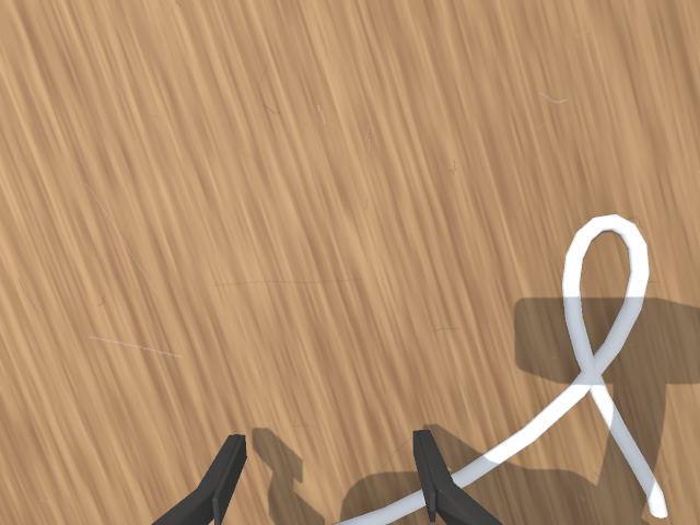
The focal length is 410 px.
### Please tell me the depth of the point at column 668, row 299 as seen from the camera. Tell me briefly.
16.2 cm from the camera.

### distance camera the point at column 453, row 238
Answer in a sentence.
I'd estimate 16.3 cm.

### Say how far the point at column 102, row 517 is from the point at column 435, row 395. Answer in a sentence.
That's roughly 15.7 cm.

### I'd like the distance from the camera to the point at column 6, row 395. Tell me briefly.
Close to 17.6 cm.

